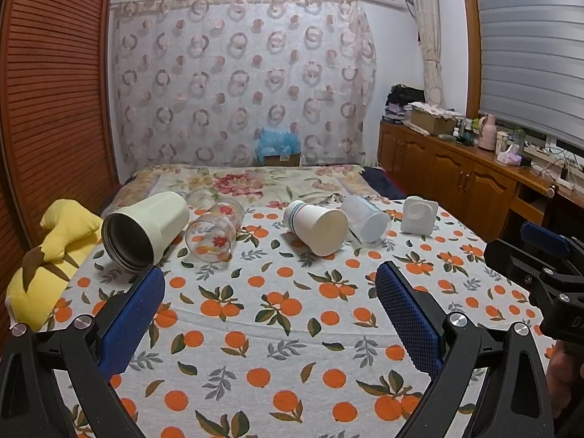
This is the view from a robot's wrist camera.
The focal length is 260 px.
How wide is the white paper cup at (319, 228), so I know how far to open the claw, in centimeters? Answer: 5.8 cm
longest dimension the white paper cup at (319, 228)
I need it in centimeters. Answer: 9.7 cm
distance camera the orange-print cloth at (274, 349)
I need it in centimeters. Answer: 22.2 cm
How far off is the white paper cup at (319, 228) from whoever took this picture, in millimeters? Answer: 347 mm
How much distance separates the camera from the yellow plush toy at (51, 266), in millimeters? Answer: 400 mm
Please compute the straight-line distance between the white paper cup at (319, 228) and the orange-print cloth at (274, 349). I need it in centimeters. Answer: 17.3 cm
